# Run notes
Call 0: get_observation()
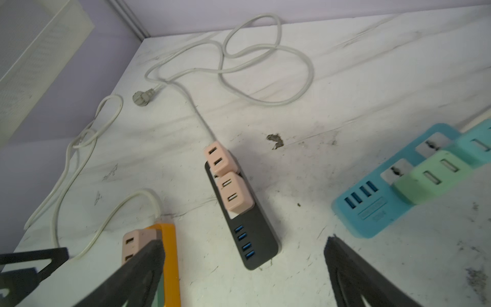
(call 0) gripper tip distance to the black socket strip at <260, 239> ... 138 mm.
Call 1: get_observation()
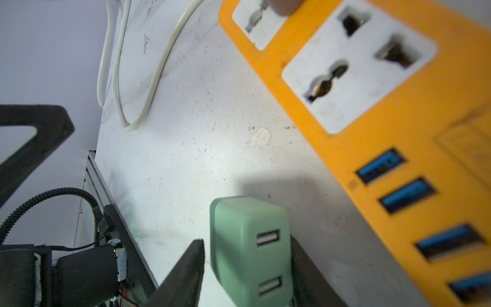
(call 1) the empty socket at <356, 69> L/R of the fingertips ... Right.
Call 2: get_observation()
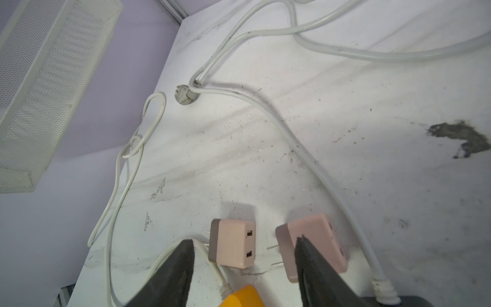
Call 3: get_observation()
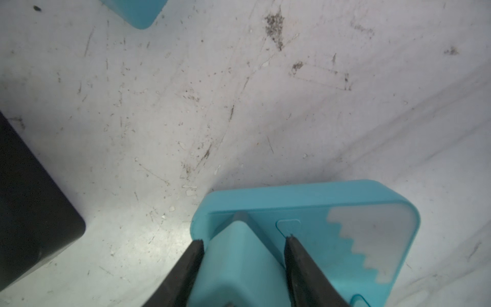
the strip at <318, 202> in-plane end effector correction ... Right 45 mm, then up 17 mm.
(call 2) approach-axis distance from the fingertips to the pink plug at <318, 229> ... 33 mm.
